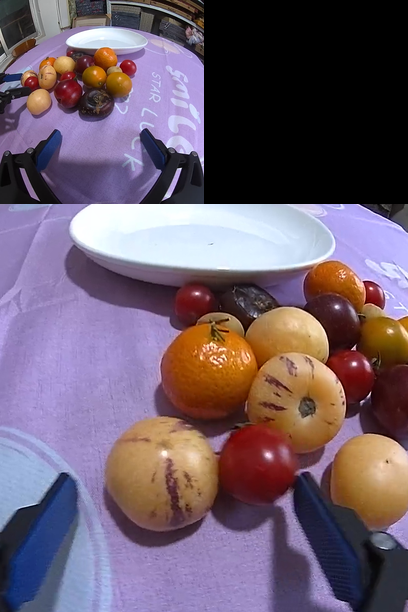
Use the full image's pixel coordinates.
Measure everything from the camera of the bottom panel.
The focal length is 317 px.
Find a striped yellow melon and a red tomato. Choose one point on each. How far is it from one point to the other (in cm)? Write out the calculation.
Striped yellow melon: pixel (162, 472), depth ~ 10.5 cm
Red tomato: pixel (257, 463), depth ~ 10.8 cm
Gap across the image ~ 3.3 cm
Depth gap = 10.8 - 10.5 = 0.3 cm
Straight-line distance = sqrt(gap across the image**2 + depth gap**2) = sqrt(3.3**2 + 0.3**2) = 3.3 cm
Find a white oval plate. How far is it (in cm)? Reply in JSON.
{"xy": [203, 247], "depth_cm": 28.0}
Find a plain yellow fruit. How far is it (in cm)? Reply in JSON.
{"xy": [373, 481], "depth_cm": 10.7}
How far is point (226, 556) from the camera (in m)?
0.115
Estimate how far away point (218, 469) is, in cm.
11.7
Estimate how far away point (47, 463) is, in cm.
13.9
